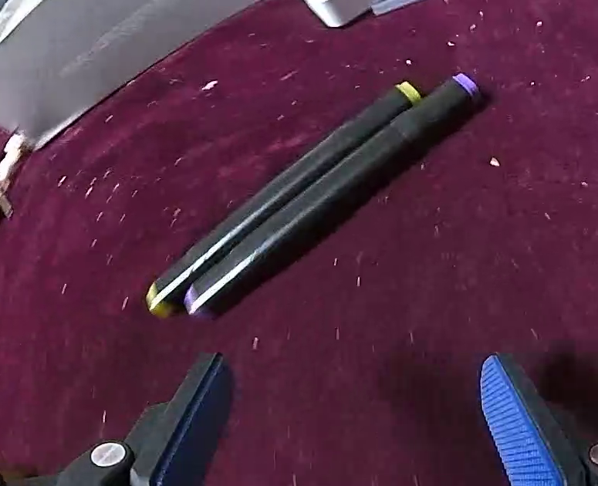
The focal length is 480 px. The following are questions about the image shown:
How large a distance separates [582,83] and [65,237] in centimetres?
29.5

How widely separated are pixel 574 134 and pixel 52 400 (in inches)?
11.20

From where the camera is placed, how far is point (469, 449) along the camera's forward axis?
128mm

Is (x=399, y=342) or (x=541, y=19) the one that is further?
(x=541, y=19)

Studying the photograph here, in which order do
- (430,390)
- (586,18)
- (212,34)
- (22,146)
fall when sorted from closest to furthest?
(430,390), (586,18), (212,34), (22,146)

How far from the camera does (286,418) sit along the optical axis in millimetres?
162

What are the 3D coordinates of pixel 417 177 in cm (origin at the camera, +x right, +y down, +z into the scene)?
(4.4, -2.5, 17.4)

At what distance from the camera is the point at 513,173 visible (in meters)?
0.15

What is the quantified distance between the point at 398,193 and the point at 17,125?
31.4 cm

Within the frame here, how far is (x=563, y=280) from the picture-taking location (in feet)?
0.44

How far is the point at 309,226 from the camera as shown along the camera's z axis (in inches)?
7.07

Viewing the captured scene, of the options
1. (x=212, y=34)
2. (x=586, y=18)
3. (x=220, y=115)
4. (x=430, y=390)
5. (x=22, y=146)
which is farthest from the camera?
(x=22, y=146)

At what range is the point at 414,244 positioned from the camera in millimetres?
164

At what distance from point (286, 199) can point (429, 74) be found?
8.3 cm

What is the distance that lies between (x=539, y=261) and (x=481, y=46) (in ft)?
0.34

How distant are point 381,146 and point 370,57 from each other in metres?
0.07

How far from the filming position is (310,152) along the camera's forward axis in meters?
0.19

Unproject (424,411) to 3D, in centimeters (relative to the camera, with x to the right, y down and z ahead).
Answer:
(3.9, 5.4, 14.0)

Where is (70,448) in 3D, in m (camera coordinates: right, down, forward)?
(-0.122, 0.106, 0.211)

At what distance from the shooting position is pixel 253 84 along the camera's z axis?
245 mm

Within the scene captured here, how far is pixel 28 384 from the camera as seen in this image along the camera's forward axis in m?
0.25

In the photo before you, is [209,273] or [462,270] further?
[209,273]

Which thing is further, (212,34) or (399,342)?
(212,34)
